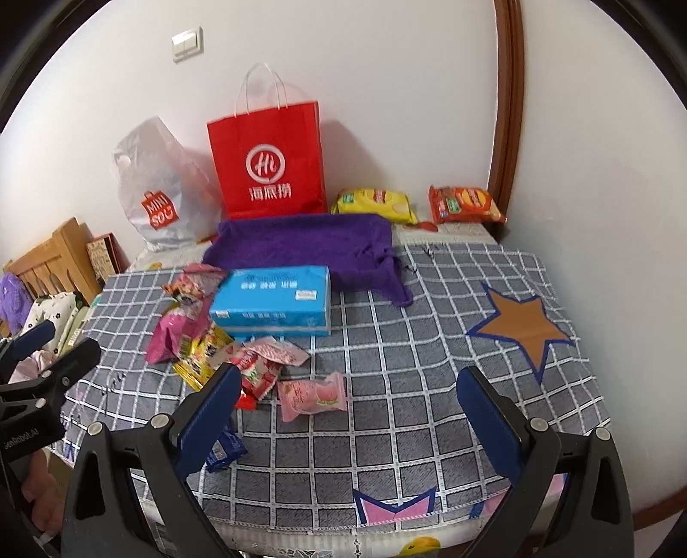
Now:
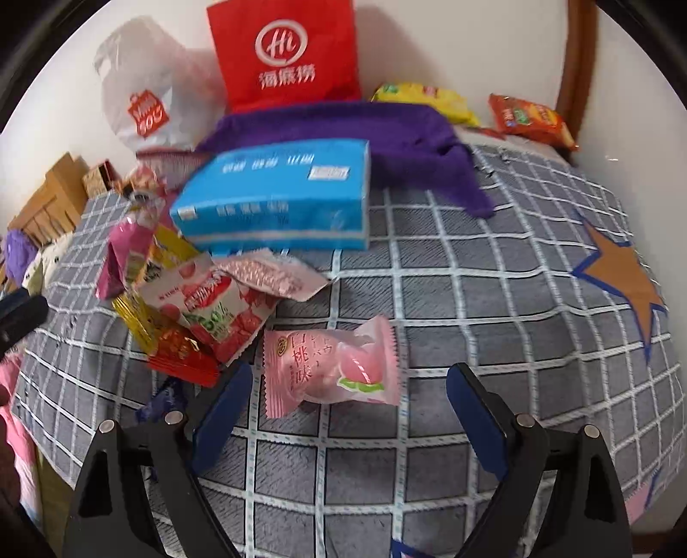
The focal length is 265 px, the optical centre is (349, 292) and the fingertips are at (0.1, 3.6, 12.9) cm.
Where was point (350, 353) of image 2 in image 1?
[321, 388]
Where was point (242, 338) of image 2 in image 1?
[267, 385]
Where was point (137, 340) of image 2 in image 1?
[192, 390]
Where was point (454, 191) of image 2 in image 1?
[385, 290]
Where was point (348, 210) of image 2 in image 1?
[317, 316]
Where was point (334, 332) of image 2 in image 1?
[313, 380]
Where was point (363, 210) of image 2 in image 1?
[326, 315]
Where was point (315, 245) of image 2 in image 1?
[299, 334]
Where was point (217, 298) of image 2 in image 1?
[252, 365]
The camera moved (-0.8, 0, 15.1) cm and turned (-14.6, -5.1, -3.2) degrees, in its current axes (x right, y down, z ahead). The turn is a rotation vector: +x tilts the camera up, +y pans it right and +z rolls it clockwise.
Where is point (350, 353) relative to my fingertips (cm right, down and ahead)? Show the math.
Match in image 1: (321, 388)
Lens distortion: too large to triangulate
Depth ≈ 12.6 cm
Right of the camera = (x - centre x) * depth / focal length = (350 - 349) * 12.6 / 265 = 0.0 cm
Down from the camera = (y - centre y) * depth / focal length = (353 - 292) * 12.6 / 265 = 2.9 cm
From the fingertips = (right, down, depth) - fingertips = (0.0, 2.9, 12.6) - (0.1, 3.6, 12.9) = (-0.1, -0.7, -0.3) cm
Between the fingers? yes
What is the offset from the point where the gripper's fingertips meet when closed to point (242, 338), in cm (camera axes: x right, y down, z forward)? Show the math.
Match in image 1: (267, 385)
Lens distortion: too large to triangulate
Depth ≈ 13.8 cm
Right of the camera ≈ -5.9 cm
Down from the camera ≈ 2.6 cm
From the fingertips = (right, down, depth) - fingertips = (-5.9, 2.6, 13.8) - (0.1, 3.6, 12.9) = (-6.0, -1.0, 0.9) cm
Between the fingers? no
